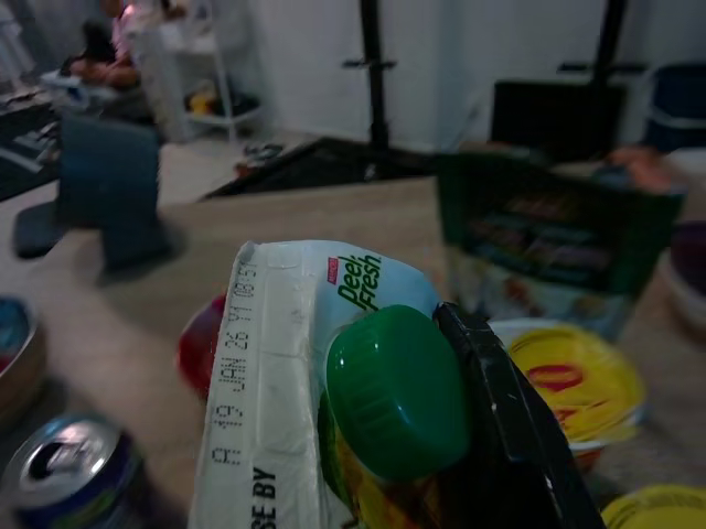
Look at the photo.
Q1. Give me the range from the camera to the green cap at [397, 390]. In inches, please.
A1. 2.5 inches

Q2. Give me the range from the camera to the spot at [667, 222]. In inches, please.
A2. 10.3 inches

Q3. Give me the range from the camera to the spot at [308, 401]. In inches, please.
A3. 2.7 inches

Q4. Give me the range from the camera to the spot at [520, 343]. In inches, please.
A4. 11.3 inches

